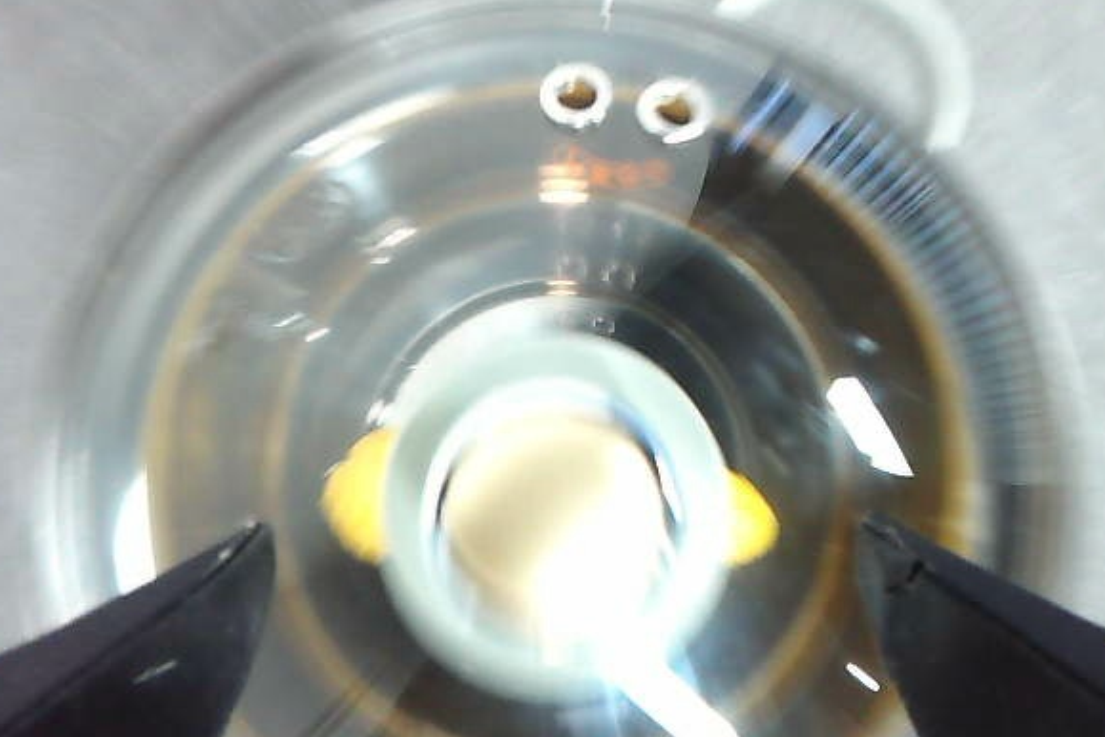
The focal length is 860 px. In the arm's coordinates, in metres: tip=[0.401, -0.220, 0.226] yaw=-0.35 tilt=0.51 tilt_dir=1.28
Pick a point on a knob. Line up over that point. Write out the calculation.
Knob: pixel (556, 527)
Spot straight below the gripper: (571, 542)
Error right in the picture ≈ -0.003 m
Error up in the picture ≈ 0.002 m
Picture right, in the arm's axes = (cos(yaw), sin(yaw)) = (cos(-0.35), sin(-0.35)) = (0.939, -0.343)
Picture up, in the arm's axes = (-sin(yaw), cos(yaw)) = (0.343, 0.939)
Move = error right × picture right + error up × picture up = -0.003 × (0.939, -0.343) + 0.002 × (0.343, 0.939) = (-0.002, 0.003) m
New position = tip + move = (0.401, -0.220) + (-0.002, 0.003) = (0.399, -0.217) m
Length of the move = √((-0.002)² + 0.003²) = 0.004 m
Already lined up (within 0.02 m)? 0.004 < 0.02, so yes
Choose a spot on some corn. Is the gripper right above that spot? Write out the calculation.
Corn: pixel (354, 495)
Spot straight below the gripper: (571, 542)
Error right in the picture ≈ -0.069 m
Error up in the picture ≈ 0.009 m
Picture right, in the arm's axes = (cos(yaw), sin(yaw)) = (cos(-0.35), sin(-0.35)) = (0.939, -0.343)
Picture up, in the arm's axes = (-sin(yaw), cos(yaw)) = (0.343, 0.939)
Move = error right × picture right + error up × picture up = -0.069 × (0.939, -0.343) + 0.009 × (0.343, 0.939) = (-0.062, 0.032) m
New position = tip + move = (0.401, -0.220) + (-0.062, 0.032) = (0.339, -0.188) m
Length of the move = √((-0.062)² + 0.032²) = 0.070 m
Lined up (within 0.02 m)? 0.070 ≥ 0.02, so no
